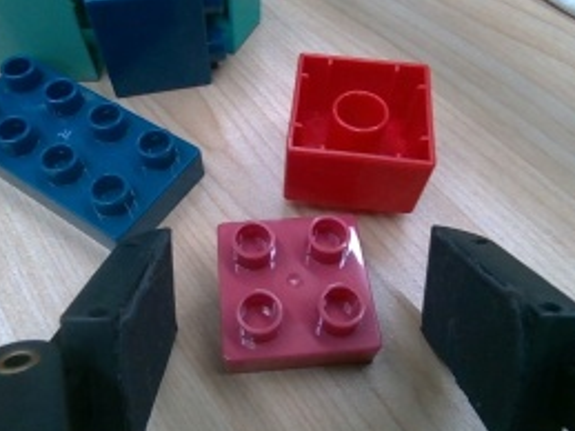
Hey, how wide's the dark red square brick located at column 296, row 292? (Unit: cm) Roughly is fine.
3 cm
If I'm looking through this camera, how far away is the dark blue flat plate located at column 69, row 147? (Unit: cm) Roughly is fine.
12 cm
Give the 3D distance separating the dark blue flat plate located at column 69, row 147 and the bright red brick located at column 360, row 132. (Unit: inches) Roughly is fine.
3 in
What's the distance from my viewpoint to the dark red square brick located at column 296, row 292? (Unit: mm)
101 mm
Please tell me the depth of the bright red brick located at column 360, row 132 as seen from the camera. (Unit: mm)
107 mm
